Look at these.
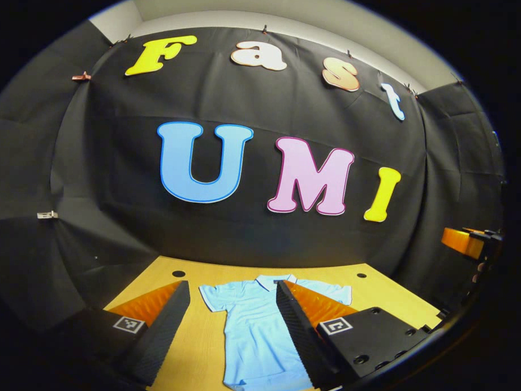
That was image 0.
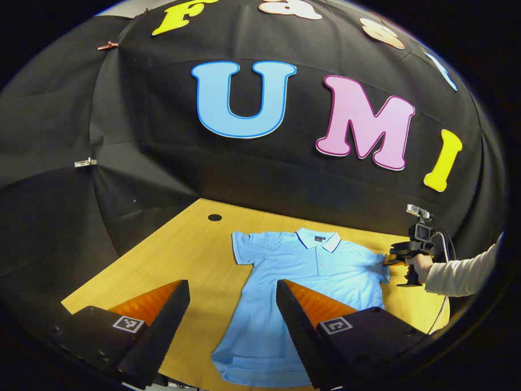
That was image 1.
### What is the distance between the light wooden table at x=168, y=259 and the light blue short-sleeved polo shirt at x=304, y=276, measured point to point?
about 14.6 inches

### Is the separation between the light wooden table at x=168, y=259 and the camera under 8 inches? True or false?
false

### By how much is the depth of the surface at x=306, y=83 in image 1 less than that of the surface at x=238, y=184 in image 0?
7.5 inches

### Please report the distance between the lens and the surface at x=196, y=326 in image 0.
about 13.6 inches

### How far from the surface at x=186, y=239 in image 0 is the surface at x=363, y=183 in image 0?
about 31.7 inches

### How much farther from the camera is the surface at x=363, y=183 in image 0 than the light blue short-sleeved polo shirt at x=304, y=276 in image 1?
11.1 inches

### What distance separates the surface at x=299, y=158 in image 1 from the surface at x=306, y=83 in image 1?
about 11.2 inches

